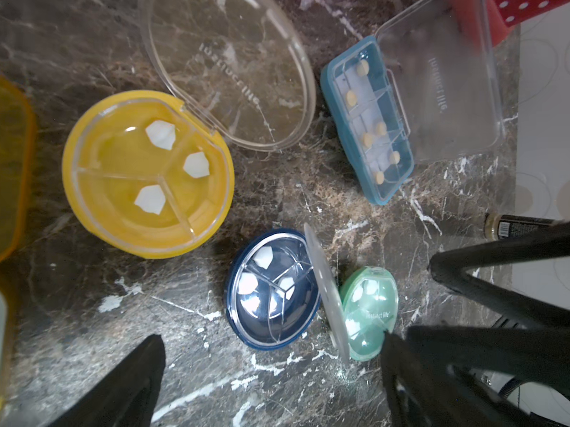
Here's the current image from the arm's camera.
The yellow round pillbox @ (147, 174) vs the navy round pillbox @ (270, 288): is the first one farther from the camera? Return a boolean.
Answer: False
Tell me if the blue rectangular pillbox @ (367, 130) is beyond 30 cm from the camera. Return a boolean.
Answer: False
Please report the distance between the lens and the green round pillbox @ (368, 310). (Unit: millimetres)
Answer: Depth: 217 mm.
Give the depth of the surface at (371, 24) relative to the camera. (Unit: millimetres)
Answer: The camera is 216 mm from the surface at (371, 24).
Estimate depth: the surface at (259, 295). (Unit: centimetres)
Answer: Its depth is about 15.8 cm.
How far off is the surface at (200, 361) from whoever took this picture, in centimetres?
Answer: 14.5 cm.
